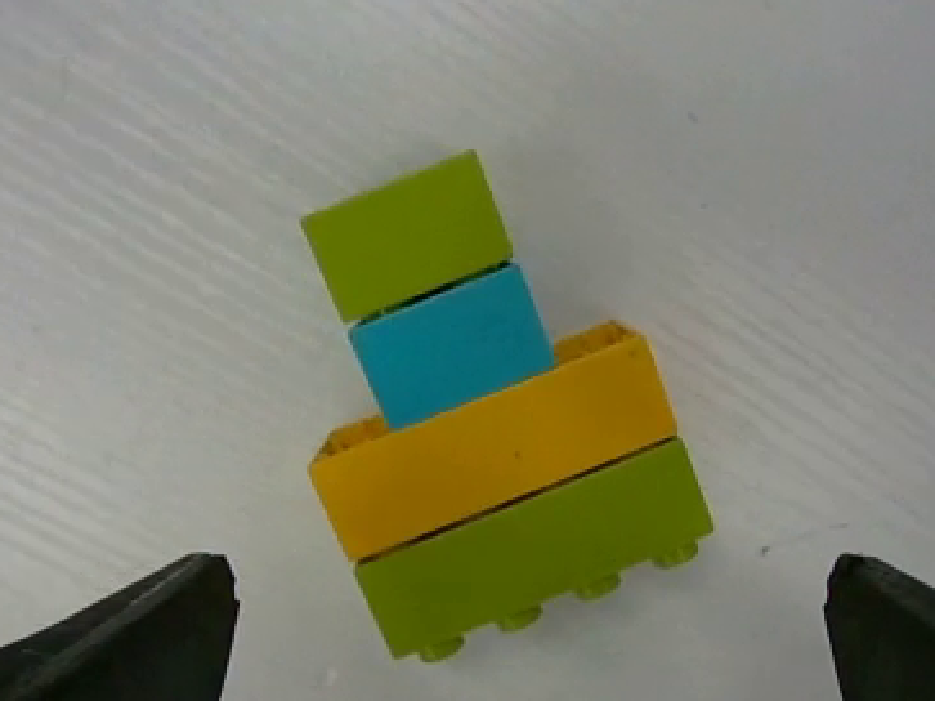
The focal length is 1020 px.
Q1. Tell me whether the yellow brick at (392, 488) needs to go down or up in the image to reach the green brick at (426, 230).
A1. up

Q2. Looking at the picture, are the fingertips to the right or to the left of the yellow brick at (392, 488)?
A2. right

Q3. What's the sideways direction that gets the gripper in line with the green brick at (426, 230)?
A3. left

